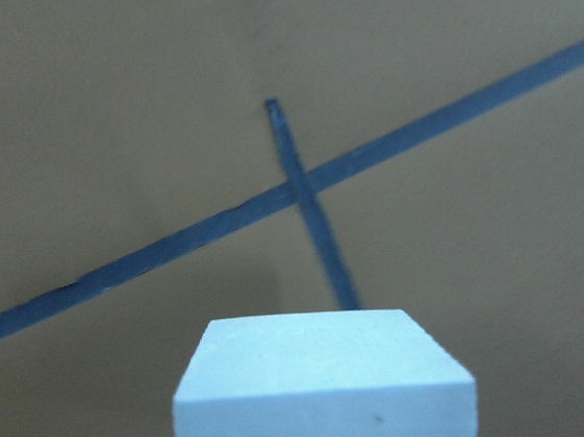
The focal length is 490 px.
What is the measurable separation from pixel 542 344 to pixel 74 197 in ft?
0.70

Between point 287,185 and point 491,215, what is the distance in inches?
3.63

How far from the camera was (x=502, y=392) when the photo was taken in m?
0.21

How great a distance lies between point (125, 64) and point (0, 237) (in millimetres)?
90

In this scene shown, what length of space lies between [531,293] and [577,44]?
116 mm

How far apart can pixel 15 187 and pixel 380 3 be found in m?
0.18

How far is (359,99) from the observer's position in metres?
0.21

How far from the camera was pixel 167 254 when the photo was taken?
0.20 metres

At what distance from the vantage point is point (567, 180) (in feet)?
0.73

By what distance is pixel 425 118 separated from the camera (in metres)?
0.22

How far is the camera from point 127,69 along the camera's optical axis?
0.21 m

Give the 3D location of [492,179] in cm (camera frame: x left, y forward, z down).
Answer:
(-8.9, 21.7, -1.7)

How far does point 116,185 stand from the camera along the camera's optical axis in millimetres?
205

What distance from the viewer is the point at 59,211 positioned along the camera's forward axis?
0.667ft

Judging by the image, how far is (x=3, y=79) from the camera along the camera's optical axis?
0.667 feet

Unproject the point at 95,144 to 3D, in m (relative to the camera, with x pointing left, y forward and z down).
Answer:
(0.083, 0.205, -0.031)

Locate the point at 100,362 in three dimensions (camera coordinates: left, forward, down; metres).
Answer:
(0.080, 0.203, 0.060)

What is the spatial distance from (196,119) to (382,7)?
96 mm
